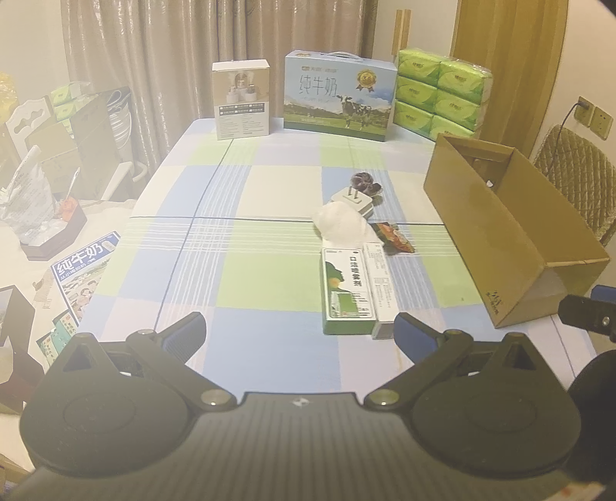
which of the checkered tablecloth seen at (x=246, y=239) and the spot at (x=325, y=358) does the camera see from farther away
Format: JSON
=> {"value": "checkered tablecloth seen at (x=246, y=239)"}
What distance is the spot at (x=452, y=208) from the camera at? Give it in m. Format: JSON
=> {"value_m": 0.436}
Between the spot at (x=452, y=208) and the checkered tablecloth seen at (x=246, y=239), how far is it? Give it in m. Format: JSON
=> {"value_m": 0.342}
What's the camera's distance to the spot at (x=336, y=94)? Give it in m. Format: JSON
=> {"value_m": 0.625}
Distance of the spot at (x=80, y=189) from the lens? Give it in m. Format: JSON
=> {"value_m": 0.889}
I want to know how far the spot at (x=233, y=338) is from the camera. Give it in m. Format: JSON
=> {"value_m": 0.305}
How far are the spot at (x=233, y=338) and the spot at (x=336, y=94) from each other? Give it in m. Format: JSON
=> {"value_m": 0.591}
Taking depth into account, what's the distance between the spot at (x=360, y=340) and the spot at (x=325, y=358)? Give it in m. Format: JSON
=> {"value_m": 0.048}
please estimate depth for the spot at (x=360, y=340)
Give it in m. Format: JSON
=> {"value_m": 0.311}
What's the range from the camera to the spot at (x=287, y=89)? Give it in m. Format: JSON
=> {"value_m": 0.634}
